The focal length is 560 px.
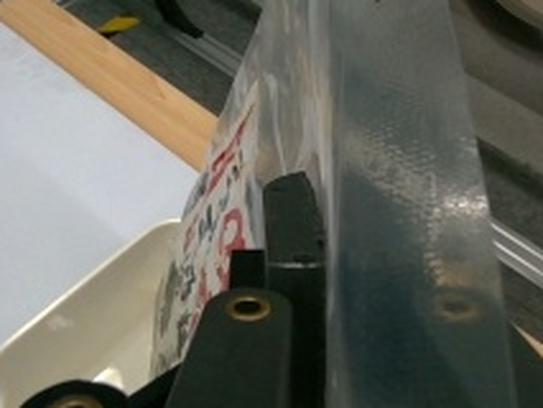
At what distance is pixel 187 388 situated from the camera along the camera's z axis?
60 mm

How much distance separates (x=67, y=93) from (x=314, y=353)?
17.59 inches

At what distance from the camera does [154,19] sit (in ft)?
4.901

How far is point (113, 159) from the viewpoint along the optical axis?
1.443 ft

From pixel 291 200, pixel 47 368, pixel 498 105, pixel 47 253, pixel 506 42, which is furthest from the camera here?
pixel 506 42

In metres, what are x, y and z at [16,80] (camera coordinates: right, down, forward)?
(-0.221, -0.107, 0.474)

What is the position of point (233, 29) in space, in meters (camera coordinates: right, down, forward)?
(-0.106, -0.484, 1.514)

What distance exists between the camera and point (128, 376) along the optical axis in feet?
1.120

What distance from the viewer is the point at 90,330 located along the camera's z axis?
312 mm

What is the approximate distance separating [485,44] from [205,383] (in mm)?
1754

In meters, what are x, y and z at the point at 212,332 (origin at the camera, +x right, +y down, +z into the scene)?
(-0.007, 0.016, 0.069)

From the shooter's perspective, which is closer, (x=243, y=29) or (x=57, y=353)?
(x=57, y=353)

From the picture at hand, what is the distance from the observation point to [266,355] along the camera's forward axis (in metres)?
0.065

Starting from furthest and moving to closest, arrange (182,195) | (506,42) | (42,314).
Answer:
(506,42) > (182,195) > (42,314)

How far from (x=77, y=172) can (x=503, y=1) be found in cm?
156.9

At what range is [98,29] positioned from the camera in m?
1.425

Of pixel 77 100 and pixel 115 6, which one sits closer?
pixel 77 100

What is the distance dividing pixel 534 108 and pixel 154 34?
104.1cm

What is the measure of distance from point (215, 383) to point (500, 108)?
156.2 centimetres

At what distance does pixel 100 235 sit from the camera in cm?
39.9

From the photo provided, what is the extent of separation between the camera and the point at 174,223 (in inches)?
12.15

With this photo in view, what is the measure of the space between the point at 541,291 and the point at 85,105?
1.045 meters
